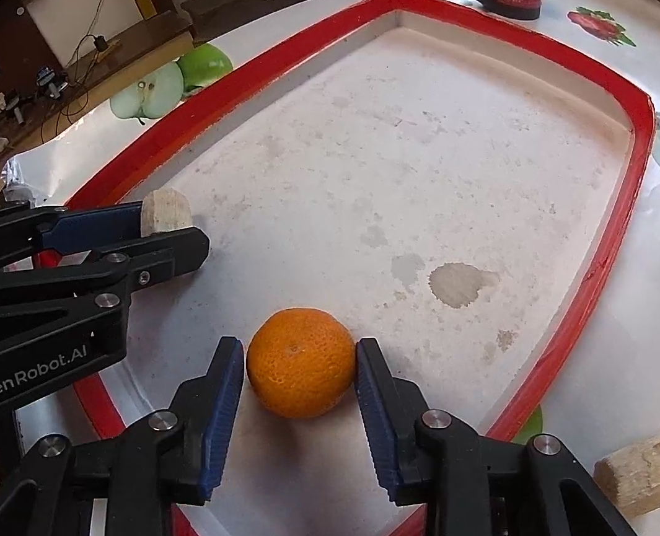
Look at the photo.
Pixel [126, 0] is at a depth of 1356 mm.
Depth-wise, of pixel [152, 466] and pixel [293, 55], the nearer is pixel [152, 466].
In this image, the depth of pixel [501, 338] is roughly 131 mm.
